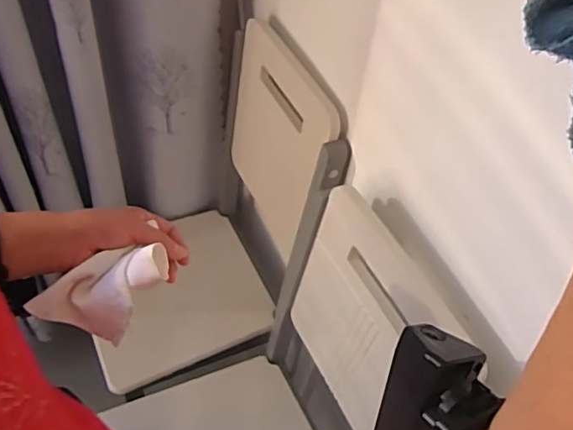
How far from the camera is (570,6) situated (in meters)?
0.202

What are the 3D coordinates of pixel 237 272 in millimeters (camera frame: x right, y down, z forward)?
(-109, 126, 1192)

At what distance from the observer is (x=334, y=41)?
0.940 metres

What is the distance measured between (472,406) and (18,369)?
0.259 m

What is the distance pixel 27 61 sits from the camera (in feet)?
2.707

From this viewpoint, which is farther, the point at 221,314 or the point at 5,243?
the point at 221,314

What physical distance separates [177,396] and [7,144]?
0.534 metres

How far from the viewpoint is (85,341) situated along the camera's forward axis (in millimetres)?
991

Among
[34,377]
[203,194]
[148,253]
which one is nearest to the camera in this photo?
[34,377]

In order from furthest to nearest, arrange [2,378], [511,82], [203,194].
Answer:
1. [203,194]
2. [511,82]
3. [2,378]

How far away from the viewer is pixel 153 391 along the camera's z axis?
1.018m

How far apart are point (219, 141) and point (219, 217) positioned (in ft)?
0.620

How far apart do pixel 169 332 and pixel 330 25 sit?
0.642 metres

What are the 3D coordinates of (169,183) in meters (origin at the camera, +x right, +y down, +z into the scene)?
(-0.246, -0.066, 1.141)

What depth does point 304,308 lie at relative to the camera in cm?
89.8

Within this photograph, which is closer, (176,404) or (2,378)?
(2,378)

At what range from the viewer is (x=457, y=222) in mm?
639

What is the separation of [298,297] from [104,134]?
440 millimetres

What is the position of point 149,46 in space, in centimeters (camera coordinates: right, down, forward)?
(-22.8, -28.0, 91.3)

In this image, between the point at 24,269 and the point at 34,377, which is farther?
the point at 24,269

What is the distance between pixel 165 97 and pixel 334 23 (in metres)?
0.324

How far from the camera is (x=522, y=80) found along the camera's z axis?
502 mm

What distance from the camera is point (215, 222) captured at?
1.277 m
